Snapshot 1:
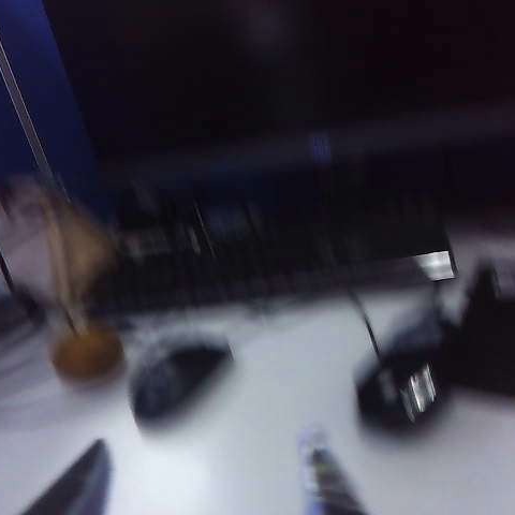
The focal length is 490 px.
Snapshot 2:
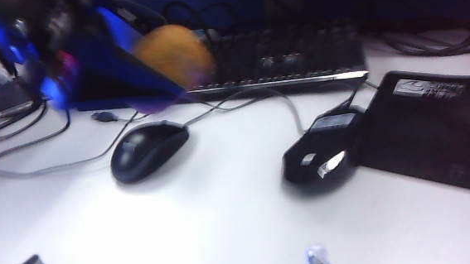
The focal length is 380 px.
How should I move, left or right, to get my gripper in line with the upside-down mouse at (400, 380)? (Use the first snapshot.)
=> right
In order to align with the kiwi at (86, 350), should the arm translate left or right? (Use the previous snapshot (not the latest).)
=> left
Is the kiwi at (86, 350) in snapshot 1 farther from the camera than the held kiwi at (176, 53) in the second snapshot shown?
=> yep
